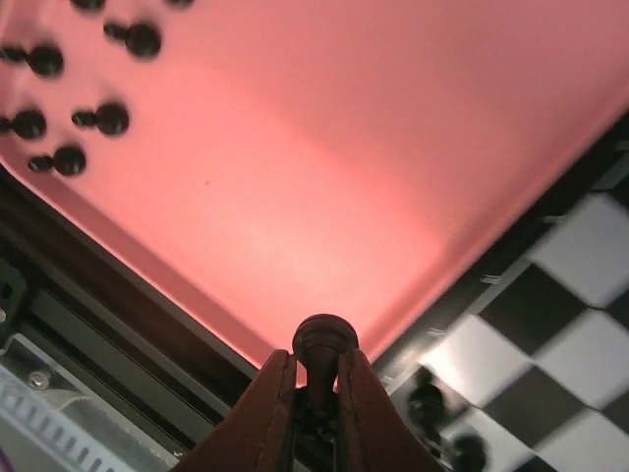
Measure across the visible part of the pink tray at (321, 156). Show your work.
True size ≈ 23.2 cm
Opposite edges: (24, 182), (550, 182)
Apparent size = 550 - 24 = 526 px
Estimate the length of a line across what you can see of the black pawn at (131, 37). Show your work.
True size ≈ 1.2 cm
Opposite edges: (131, 53), (132, 24)
Apparent size = sqrt((132 - 131)^2 + (53 - 24)^2) = 29 px
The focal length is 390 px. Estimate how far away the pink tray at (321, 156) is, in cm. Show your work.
Distance = focal length * true size / apparent size = 390 * 23.2 / 526 = 17.2 cm
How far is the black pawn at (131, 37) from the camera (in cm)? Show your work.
Distance = focal length * true size / apparent size = 390 * 1.2 / 29 = 16.1 cm
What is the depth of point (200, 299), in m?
0.19
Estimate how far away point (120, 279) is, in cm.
21.7
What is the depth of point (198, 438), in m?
0.23
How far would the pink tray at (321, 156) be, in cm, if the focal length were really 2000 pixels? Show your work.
Distance = focal length * true size / apparent size = 2000 * 23.2 / 526 = 88.2 cm
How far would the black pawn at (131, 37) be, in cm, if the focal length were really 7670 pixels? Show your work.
Distance = focal length * true size / apparent size = 7670 * 1.2 / 29 = 317.4 cm
